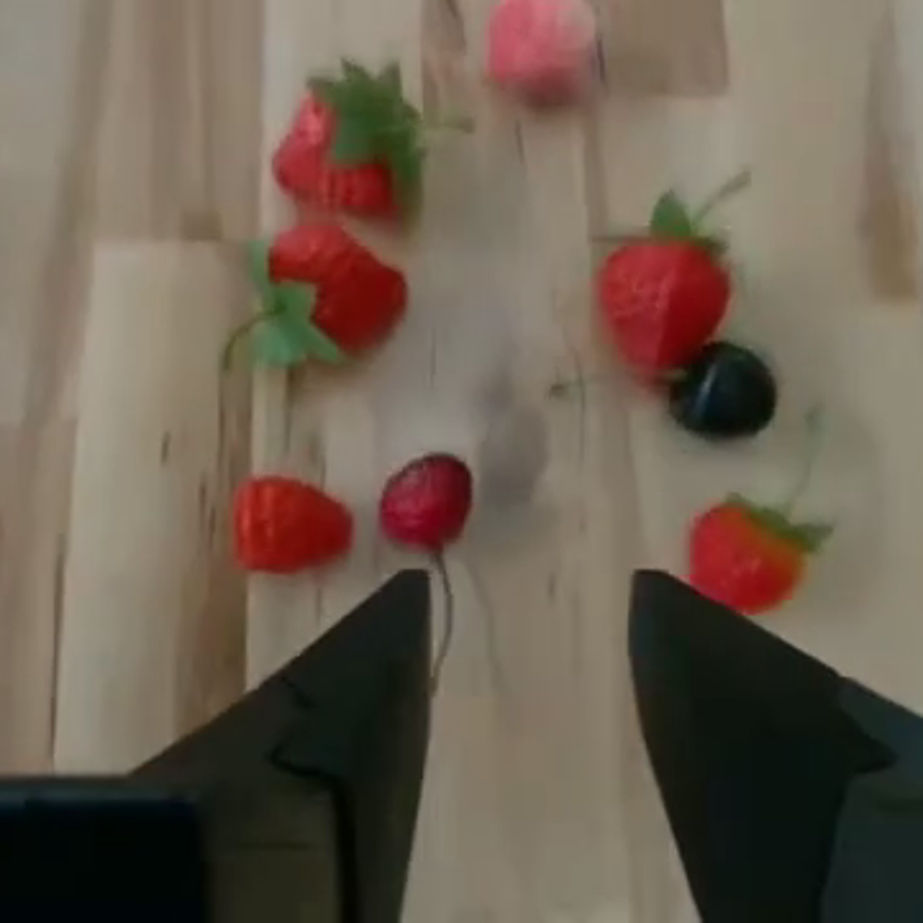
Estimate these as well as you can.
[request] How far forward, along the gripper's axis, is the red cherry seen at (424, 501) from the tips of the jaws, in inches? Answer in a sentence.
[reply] The fingertips would come level with the red cherry seen at (424, 501) after a forward move of 3.4 in.
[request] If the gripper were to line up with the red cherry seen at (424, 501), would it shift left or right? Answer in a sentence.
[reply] The side of the gripper that the red cherry seen at (424, 501) is on is the left.
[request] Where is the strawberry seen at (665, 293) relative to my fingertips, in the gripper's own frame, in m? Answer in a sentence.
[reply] Measured from the fingertips in the tool frame, the strawberry seen at (665, 293) lies 0.035 m right, 0.027 m up and 0.101 m forward.
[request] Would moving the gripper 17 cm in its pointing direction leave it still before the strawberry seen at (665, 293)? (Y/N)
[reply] N.
